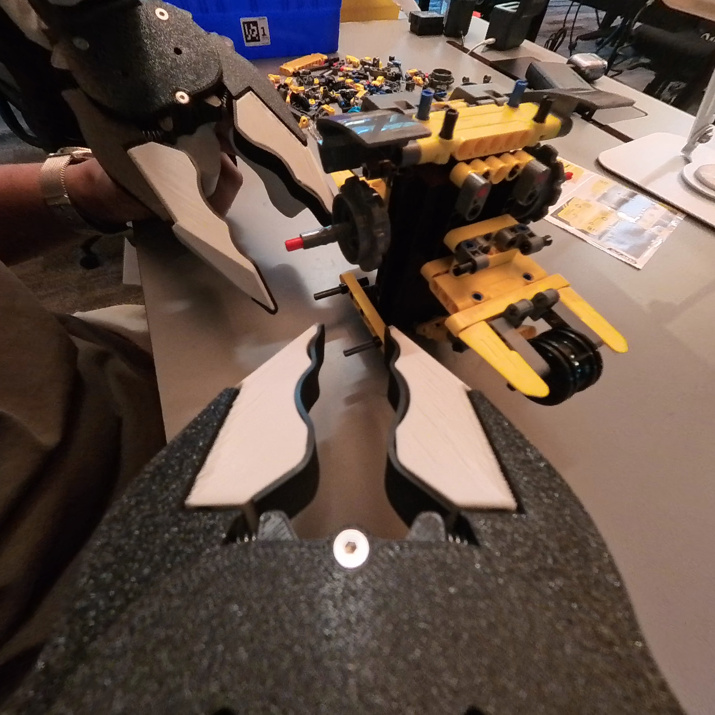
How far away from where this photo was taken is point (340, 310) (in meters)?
0.222

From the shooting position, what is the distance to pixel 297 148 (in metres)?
0.181

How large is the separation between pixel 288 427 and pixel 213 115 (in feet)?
0.628

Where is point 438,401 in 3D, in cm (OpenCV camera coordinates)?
(2.4, 1.3, 9.0)

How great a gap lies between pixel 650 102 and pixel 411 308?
2.038 ft

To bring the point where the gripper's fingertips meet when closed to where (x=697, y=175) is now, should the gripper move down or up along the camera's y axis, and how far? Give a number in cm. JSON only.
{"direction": "up", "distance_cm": 18.6}

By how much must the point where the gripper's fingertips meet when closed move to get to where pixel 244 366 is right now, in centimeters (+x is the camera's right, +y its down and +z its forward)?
(-7.3, 2.0, 4.2)

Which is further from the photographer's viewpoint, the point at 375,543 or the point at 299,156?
the point at 299,156

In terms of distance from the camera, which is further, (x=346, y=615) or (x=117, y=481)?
(x=117, y=481)

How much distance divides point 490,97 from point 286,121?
0.114 meters

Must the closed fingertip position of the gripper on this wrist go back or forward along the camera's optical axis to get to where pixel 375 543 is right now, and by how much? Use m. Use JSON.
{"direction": "back", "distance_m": 0.099}

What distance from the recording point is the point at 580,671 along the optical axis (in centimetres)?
4.0

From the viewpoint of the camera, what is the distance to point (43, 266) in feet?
3.860

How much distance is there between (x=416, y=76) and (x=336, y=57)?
0.430 feet

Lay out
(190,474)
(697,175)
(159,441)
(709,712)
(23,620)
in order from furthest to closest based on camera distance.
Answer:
(697,175) > (159,441) > (23,620) > (709,712) > (190,474)

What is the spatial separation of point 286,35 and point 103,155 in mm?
518

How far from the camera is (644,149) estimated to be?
372 millimetres

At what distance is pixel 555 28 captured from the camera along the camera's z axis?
9.156 ft

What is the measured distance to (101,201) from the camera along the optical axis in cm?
21.3

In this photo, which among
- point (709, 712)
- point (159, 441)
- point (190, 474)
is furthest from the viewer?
point (159, 441)

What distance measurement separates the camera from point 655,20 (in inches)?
49.61

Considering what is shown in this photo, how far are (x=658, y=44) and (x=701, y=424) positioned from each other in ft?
7.275

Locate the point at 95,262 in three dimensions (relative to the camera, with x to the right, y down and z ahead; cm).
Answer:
(-101.4, -36.8, 116.1)

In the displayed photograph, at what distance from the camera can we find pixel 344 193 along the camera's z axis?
12.6cm

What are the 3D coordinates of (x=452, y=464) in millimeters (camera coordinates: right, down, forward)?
(22, 25, 71)

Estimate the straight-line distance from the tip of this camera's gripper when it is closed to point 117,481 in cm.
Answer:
20.5
